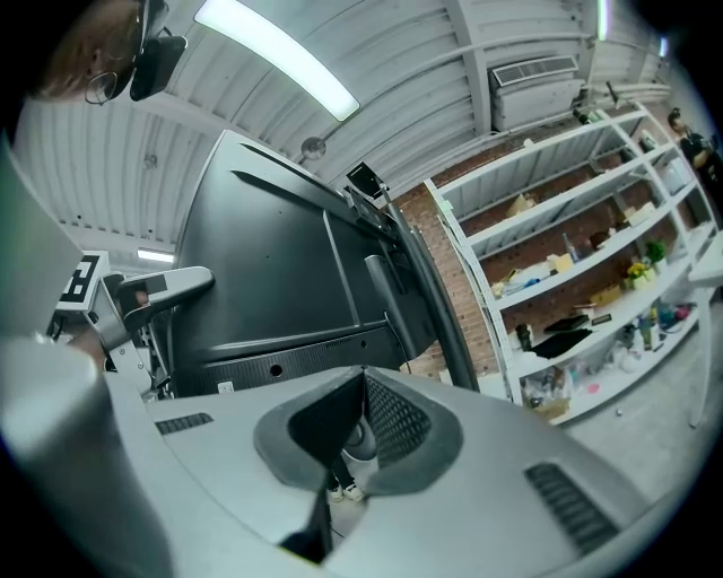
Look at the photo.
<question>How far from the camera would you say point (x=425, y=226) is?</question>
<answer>1.77 meters</answer>
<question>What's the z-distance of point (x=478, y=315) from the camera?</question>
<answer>1.41 meters</answer>
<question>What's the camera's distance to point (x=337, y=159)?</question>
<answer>1.66 meters</answer>
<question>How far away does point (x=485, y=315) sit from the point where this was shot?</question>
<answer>1.32 meters</answer>
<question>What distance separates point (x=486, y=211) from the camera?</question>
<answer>1.40 meters</answer>
